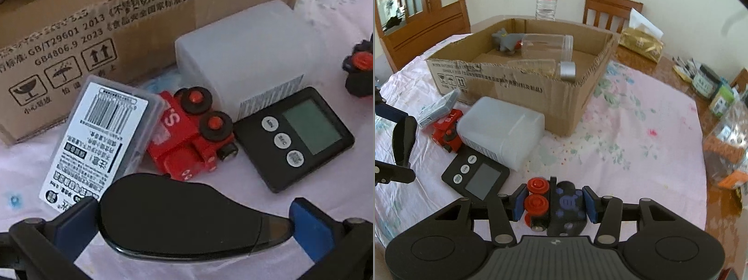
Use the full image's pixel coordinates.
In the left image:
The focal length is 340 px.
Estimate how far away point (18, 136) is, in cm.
20.7
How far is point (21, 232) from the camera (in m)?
0.08
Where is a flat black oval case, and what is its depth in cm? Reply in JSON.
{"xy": [186, 228], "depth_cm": 13.6}
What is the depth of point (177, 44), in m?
0.21
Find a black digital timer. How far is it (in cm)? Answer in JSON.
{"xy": [295, 137], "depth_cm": 20.7}
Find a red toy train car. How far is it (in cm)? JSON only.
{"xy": [190, 139], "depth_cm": 18.7}
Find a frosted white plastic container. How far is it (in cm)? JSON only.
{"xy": [249, 57], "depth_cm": 20.0}
